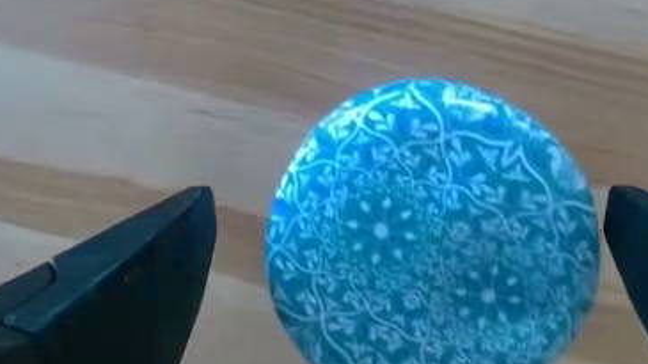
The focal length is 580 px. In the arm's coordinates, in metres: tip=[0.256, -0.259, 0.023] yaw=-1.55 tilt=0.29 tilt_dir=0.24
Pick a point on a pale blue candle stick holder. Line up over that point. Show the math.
Pale blue candle stick holder: at (437, 240)
Spot straight below the gripper: (423, 206)
Error right in the image ≈ 0.002 m
Error up in the image ≈ -0.005 m
Image right, in the arm's axes = (cos(yaw), sin(yaw)) = (cos(-1.55), sin(-1.55)) = (0.021, -1.000)
Image up, in the arm's axes = (-sin(yaw), cos(yaw)) = (1.000, 0.021)
Move = error right × image right + error up × image up = 0.002 × (0.021, -1.000) + (-0.005) × (1.000, 0.021) = (-0.005, -0.002) m
Goal = tip + move = (0.256, -0.259) + (-0.005, -0.002) = (0.251, -0.261) m
Distance to move = √((-0.005)² + (-0.002)²) = 0.005 m
Lined up already (within 0.02 m)? 0.005 < 0.02, so yes
